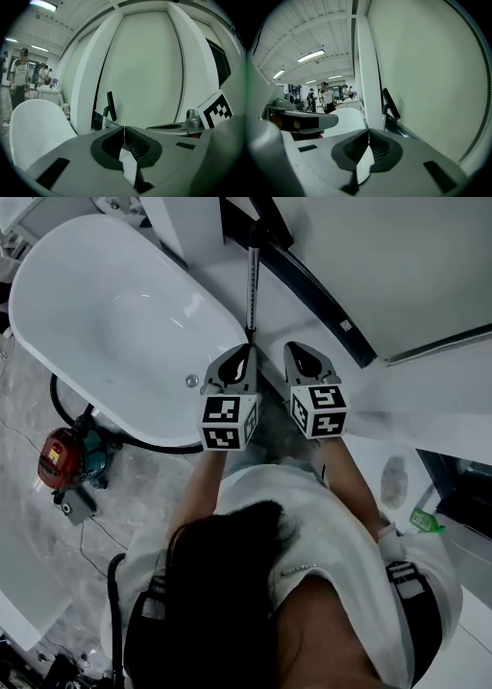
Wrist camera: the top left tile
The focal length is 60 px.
Question: Of the wand at [104, 120] and pixel [86, 72], which is a longer way from the camera?
Answer: The farther one is pixel [86, 72].

Question: Based on this photo, what's the distance between pixel [99, 55] and the wand at [104, 120]?
Answer: About 67.9 centimeters.

Question: Need depth of pixel [99, 55] from the camera.
Answer: Maybe 54.5 centimeters.

